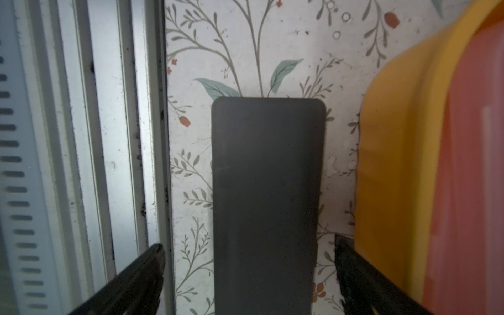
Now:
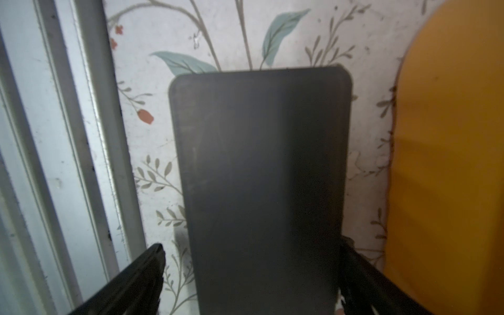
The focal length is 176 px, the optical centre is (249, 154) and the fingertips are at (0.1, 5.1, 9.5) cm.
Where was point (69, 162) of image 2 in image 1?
[123, 150]
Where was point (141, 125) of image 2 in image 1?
[180, 127]
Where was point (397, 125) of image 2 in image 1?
[360, 140]
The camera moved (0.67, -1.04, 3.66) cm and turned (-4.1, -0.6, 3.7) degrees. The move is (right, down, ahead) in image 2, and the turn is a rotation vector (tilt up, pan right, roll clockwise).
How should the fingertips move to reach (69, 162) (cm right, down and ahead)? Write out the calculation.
Same point in image 1: (123, 150)
Lens distortion: small
With the camera's turn undone = (123, 150) rotated by (4.1, 0.6, -3.7) degrees = (125, 146)
Disparity in x = 125 - 69 = 56 px
Pixels from centre = 125 - 249 = -124 px
Depth = (focal length · move right - pixels from centre · move ahead) / disparity = (176 · 0.67 - (-124) · 3.66) / 56 = (117.92 - (-453.84)) / 56 = 571.76 / 56 = 10.2 cm
Right of the camera = (x - centre x) · depth / focal length = (69 - 249) · 10.2 / 176 = -10.4 cm
Down from the camera = (y - centre y) · depth / focal length = (162 - 154) · 10.2 / 176 = 0.5 cm
Offset = (right, down, depth) - fingertips = (-10.4, 0.5, 10.2) - (0.1, 5.1, 9.5) = (-10.5, -4.6, 0.7) cm
If I closed now, would that point be between the fingertips? no
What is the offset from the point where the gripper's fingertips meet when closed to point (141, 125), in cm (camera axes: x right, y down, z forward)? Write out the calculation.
Same point in image 1: (180, 127)
Lens distortion: small
With the camera's turn undone = (180, 127) rotated by (4.1, 0.6, -3.7) degrees = (179, 119)
Disparity in x = 179 - 141 = 38 px
Pixels from centre = 179 - 249 = -70 px
Depth = (focal length · move right - pixels from centre · move ahead) / disparity = (176 · 0.67 - (-70) · 3.66) / 38 = (117.92 - (-256.2)) / 38 = 374.12 / 38 = 9.8 cm
Right of the camera = (x - centre x) · depth / focal length = (141 - 249) · 9.8 / 176 = -6.0 cm
Down from the camera = (y - centre y) · depth / focal length = (125 - 154) · 9.8 / 176 = -1.6 cm
Offset = (right, down, depth) - fingertips = (-6.0, -1.6, 9.8) - (0.1, 5.1, 9.5) = (-6.1, -6.7, 0.3) cm
If I closed now, would that point be between the fingertips? no
